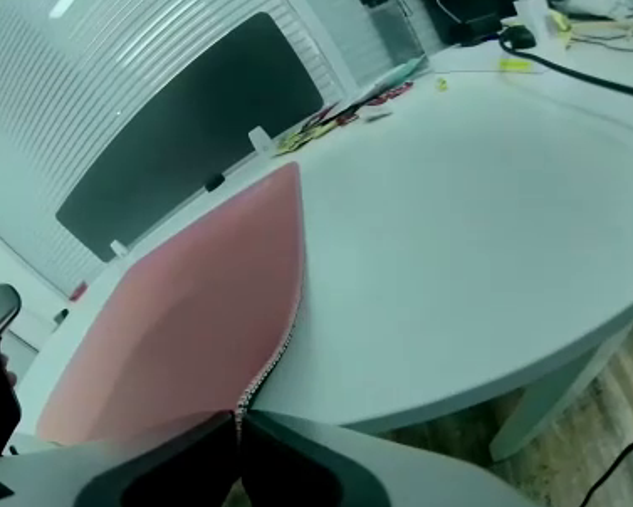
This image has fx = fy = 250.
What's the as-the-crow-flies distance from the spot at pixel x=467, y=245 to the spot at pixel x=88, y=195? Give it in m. ~0.82 meters
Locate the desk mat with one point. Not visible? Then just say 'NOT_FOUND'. x=200, y=303
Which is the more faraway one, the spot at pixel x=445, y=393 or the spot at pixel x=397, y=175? I'd go with the spot at pixel x=397, y=175.
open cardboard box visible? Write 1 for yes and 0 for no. 0
